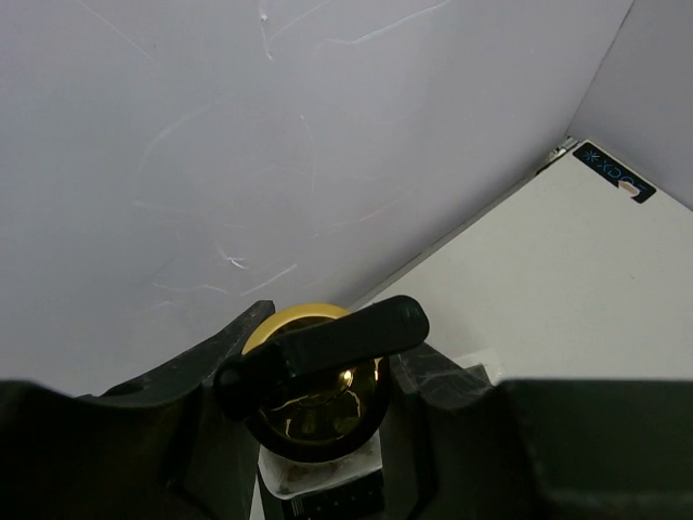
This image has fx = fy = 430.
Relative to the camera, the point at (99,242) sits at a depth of 10 in.
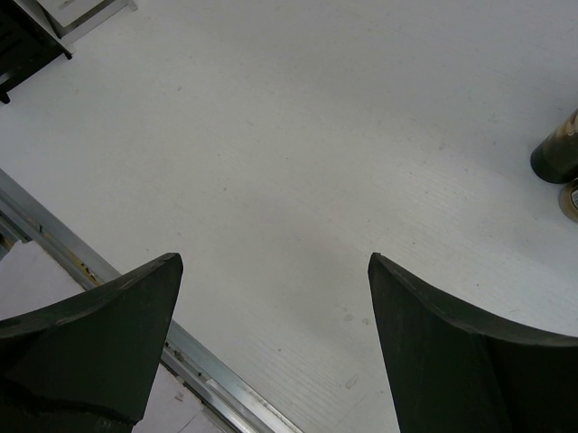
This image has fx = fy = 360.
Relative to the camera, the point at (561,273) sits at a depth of 11 in.
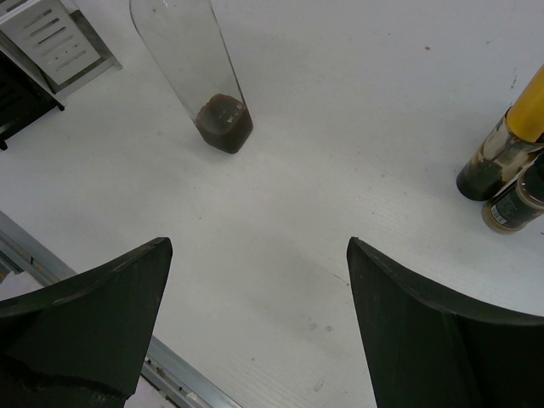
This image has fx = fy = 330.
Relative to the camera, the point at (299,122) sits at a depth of 17 in.
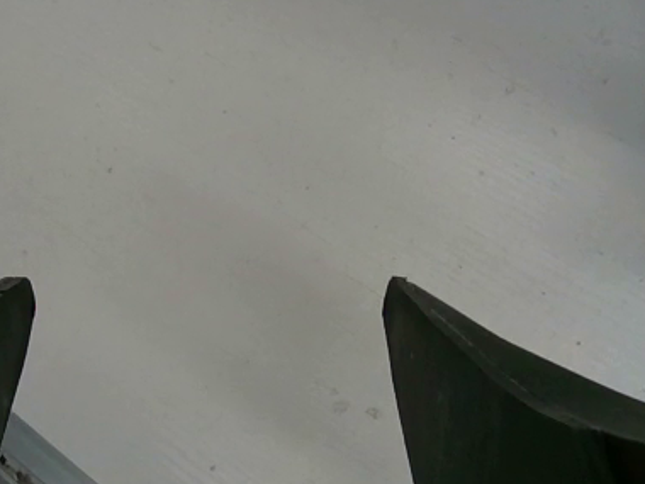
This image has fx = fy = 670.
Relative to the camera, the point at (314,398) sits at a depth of 13 in.
